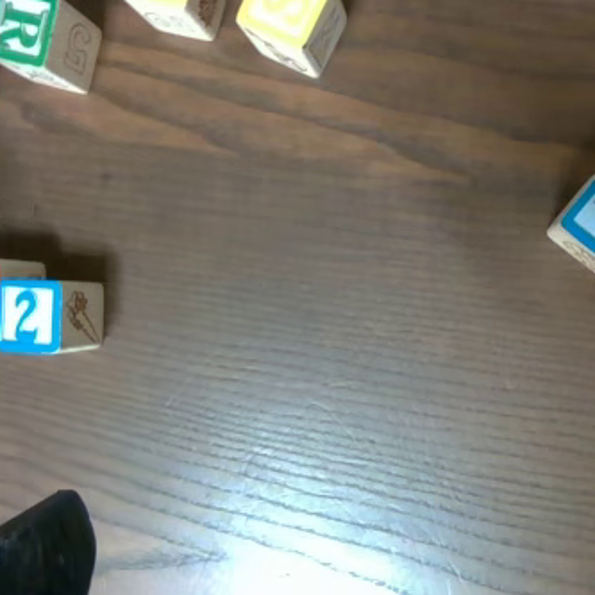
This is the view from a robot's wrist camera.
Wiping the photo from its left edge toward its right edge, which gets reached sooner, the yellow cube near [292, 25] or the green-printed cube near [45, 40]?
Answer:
the green-printed cube
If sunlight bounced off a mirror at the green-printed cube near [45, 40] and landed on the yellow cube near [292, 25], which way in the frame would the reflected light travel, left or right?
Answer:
right
